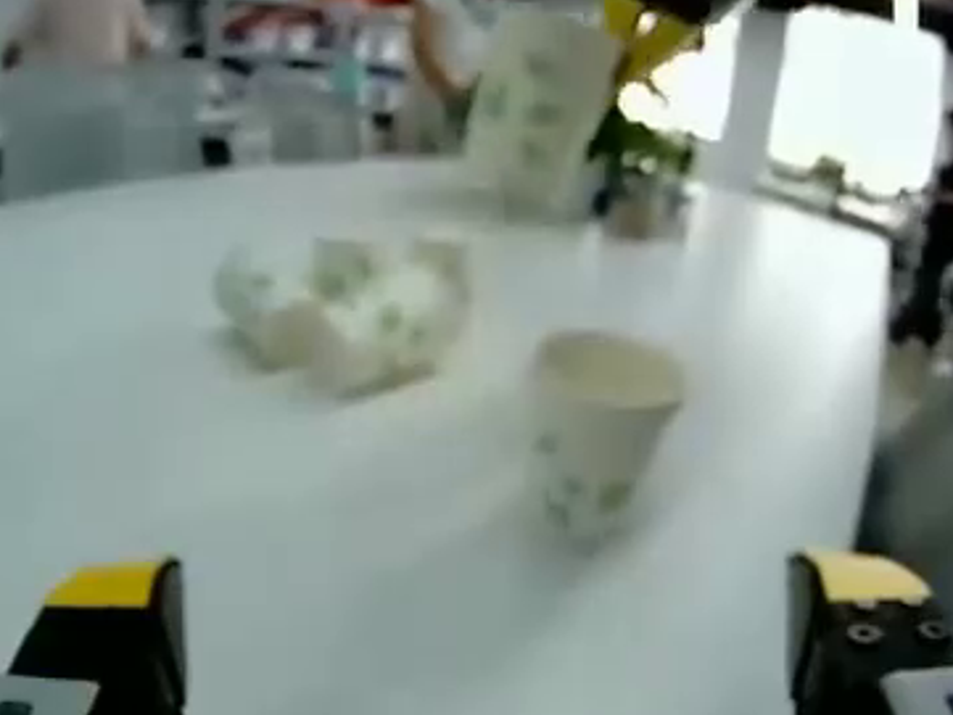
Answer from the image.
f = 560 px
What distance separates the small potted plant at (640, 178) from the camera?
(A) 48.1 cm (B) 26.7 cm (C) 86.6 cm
C
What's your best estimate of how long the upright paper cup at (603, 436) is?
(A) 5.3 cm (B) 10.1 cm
B
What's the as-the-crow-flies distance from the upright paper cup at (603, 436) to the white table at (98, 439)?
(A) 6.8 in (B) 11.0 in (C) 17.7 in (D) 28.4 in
B
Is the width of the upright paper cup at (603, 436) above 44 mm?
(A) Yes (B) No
A
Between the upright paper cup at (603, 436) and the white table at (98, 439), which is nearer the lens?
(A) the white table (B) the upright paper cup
B
